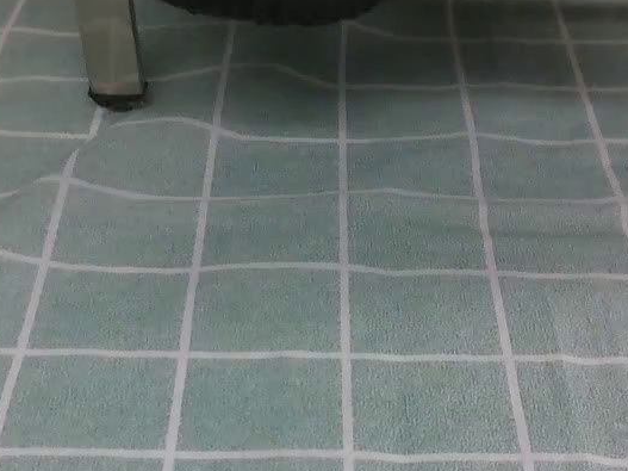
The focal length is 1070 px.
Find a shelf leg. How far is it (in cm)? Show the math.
Position in the image: (107, 25)
Edges: (78, 32), (135, 22)
Size in the image = sqrt((135 - 78)^2 + (32 - 22)^2) = 58 px
True size: about 2.1 cm
Depth = focal length * true size / size in the image = 1070 * 2.1 / 58 = 38.7 cm
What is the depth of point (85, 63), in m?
0.402
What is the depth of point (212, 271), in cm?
34.1
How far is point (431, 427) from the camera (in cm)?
29.2
